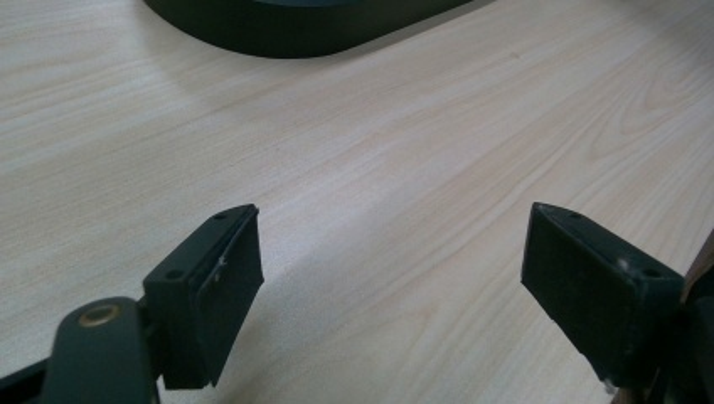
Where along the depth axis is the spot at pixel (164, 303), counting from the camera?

63mm

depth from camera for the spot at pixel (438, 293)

145mm

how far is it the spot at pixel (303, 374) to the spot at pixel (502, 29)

244mm

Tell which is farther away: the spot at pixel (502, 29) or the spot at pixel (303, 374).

the spot at pixel (502, 29)

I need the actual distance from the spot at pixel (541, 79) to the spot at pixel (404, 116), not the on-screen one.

108mm

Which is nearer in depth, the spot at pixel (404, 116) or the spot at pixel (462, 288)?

the spot at pixel (462, 288)

